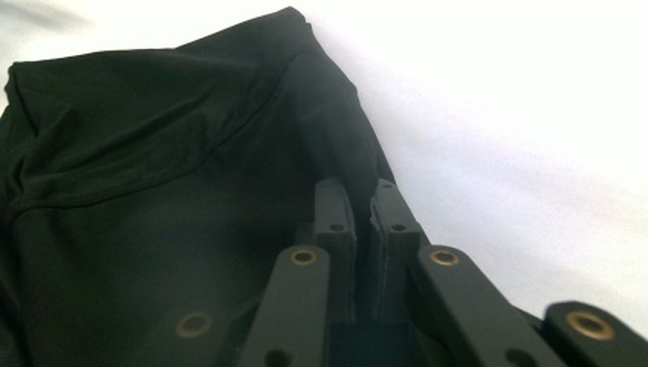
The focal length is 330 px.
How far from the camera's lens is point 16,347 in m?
0.114

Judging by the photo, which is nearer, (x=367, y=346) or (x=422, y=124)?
(x=367, y=346)

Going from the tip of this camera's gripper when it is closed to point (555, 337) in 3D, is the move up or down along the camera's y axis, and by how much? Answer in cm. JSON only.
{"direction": "down", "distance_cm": 1.8}

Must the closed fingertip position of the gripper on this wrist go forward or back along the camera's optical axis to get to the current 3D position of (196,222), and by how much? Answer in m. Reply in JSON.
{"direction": "forward", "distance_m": 0.031}

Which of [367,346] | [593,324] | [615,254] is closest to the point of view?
[593,324]

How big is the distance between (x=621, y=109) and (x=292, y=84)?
0.597ft

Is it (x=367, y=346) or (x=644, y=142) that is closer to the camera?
(x=367, y=346)

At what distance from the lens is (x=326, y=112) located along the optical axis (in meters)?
0.160

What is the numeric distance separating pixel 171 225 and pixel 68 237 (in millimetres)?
46

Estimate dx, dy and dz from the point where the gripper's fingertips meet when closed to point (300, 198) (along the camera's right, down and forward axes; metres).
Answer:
(-0.019, 0.000, 0.035)

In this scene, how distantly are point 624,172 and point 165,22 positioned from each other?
308 mm

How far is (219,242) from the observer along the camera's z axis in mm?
133

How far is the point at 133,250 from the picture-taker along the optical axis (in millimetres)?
135

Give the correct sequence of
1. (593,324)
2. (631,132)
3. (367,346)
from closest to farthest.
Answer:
(593,324) → (367,346) → (631,132)

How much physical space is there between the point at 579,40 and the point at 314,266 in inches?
9.77

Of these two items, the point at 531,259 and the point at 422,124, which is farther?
the point at 422,124

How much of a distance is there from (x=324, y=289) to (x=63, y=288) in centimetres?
11.6

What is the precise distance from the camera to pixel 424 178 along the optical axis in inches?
6.65

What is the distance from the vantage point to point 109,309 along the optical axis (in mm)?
114

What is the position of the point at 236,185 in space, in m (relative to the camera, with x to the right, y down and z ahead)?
(-0.042, 0.001, 0.159)

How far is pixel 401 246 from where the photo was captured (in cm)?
7.7

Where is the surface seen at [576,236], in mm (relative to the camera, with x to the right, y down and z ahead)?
(114, 24, 148)

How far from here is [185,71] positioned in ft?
0.626

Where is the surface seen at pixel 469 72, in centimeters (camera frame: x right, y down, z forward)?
(9.1, -6.9, 20.5)

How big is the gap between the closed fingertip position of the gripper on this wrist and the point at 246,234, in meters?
0.048

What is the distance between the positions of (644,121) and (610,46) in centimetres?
6.3

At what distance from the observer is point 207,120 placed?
0.177 metres
